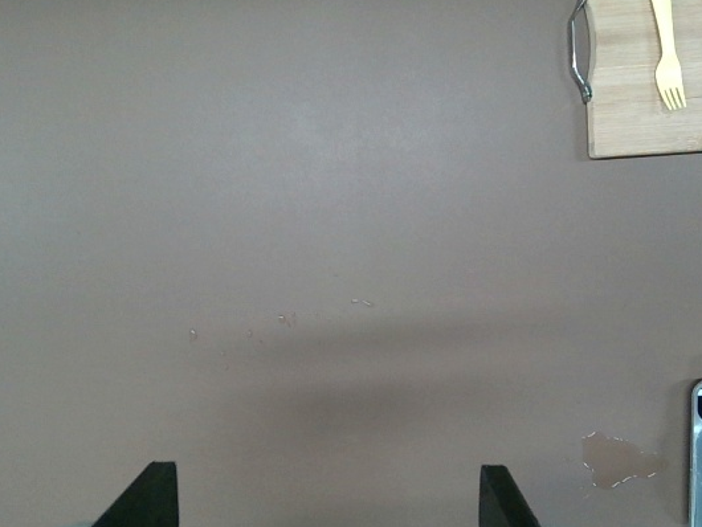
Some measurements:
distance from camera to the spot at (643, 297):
22.4in
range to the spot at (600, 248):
22.3in
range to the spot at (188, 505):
23.9in
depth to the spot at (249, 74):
22.1in
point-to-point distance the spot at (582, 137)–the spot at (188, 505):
24.4in
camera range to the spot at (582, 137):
21.9in
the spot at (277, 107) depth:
22.2in
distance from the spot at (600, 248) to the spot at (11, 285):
26.3in
